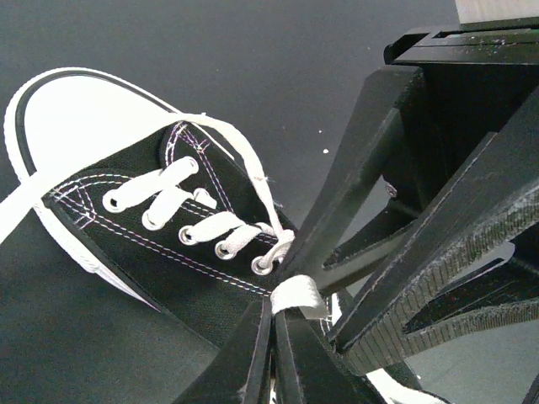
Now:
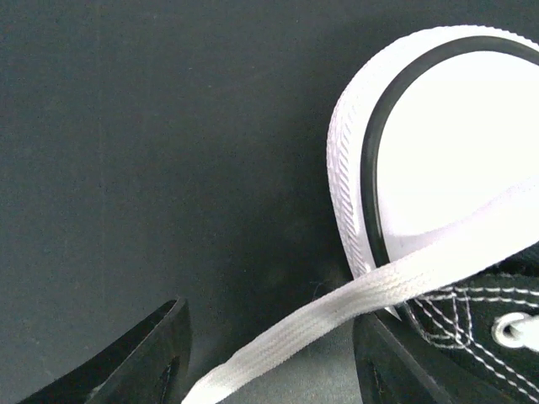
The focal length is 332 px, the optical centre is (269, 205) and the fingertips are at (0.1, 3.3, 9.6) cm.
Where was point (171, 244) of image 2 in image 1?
out of view
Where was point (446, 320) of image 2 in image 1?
[78, 205]
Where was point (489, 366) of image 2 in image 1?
[111, 229]
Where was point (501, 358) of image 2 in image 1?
[116, 223]
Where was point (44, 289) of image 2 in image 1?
out of view
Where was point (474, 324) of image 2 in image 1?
[93, 203]
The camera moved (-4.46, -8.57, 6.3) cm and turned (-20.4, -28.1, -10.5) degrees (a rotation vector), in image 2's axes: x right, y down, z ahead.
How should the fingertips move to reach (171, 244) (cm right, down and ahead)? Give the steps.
In image 1: out of view, so can't triangulate
Estimated depth ≈ 11.6 cm
Right of the camera = (x − centre x) × depth / focal length = (171 − 269) × 11.6 / 332 = -3.4 cm
Down from the camera = (y − centre y) × depth / focal length = (244 − 205) × 11.6 / 332 = 1.4 cm
Offset = (right, down, depth) − fingertips = (-3.4, 1.4, 11.6) − (0.1, 3.3, 9.6) = (-3.5, -1.9, 2.0) cm
Between the fingers? no
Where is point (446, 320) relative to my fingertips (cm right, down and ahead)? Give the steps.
In image 1: (78, 205)
Lens distortion: small
With the camera's turn undone = (78, 205) rotated by (20.4, 28.1, 10.5) degrees = (266, 69)
Parallax in y = 69 − 320 = -251 px
Pixels from centre = 69 − 205 = -136 px
Depth = (focal length × move down − pixels from centre × move ahead) / parallax = (332 × (-8.57) − (-136) × 6.3) / (-251) = (-2845.24 − (-856.8)) / (-251) = -1988.44 / (-251) = 7.9 cm
Right of the camera = (x − centre x) × depth / focal length = (446 − 269) × 7.9 / 332 = 4.2 cm
Down from the camera = (y − centre y) × depth / focal length = (320 − 205) × 7.9 / 332 = 2.7 cm
Offset = (right, down, depth) − fingertips = (4.2, 2.7, 7.9) − (0.1, 3.3, 9.6) = (4.1, -0.6, -1.7) cm
Between the fingers? maybe
